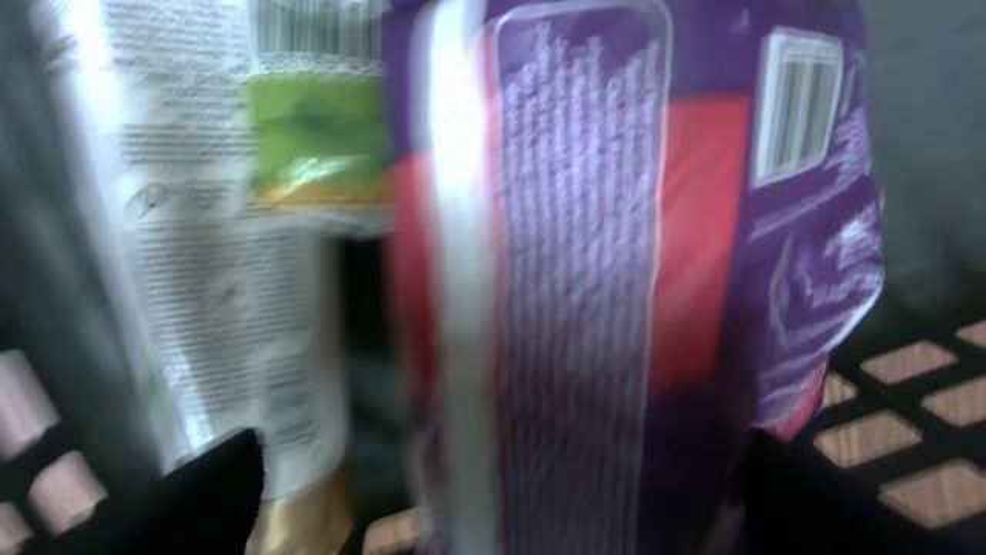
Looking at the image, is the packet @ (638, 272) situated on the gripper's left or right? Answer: Right
